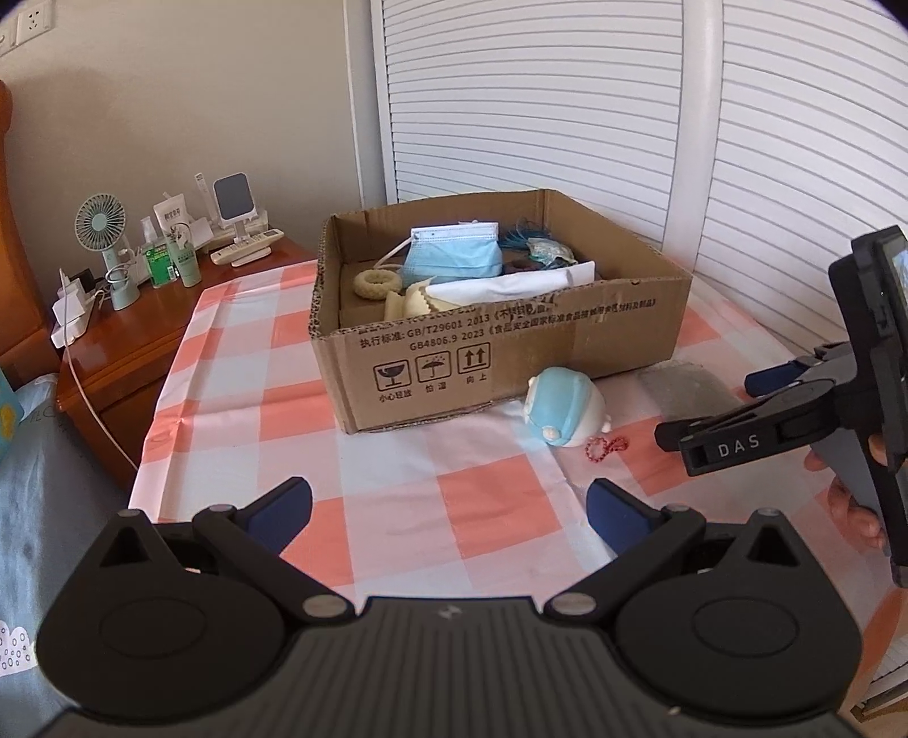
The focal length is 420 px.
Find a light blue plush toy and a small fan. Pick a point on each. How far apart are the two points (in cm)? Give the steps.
Light blue plush toy: pixel (562, 408), depth ≈ 22.7 cm
Small fan: pixel (102, 213), depth ≈ 49.7 cm
Gap in the image plane ≈ 71.9 cm
Depth gap = 49.7 - 22.7 = 27.0 cm
Straight-line distance = √(gap in the image plane² + depth gap²) = √(71.9² + 27.0²) = 76.8 cm
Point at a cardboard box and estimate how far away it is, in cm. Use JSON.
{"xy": [436, 365], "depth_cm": 24.6}
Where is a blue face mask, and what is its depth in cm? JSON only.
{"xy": [465, 250], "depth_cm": 36.0}
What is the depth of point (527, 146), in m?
0.626
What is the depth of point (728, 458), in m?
0.164
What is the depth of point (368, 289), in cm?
36.1
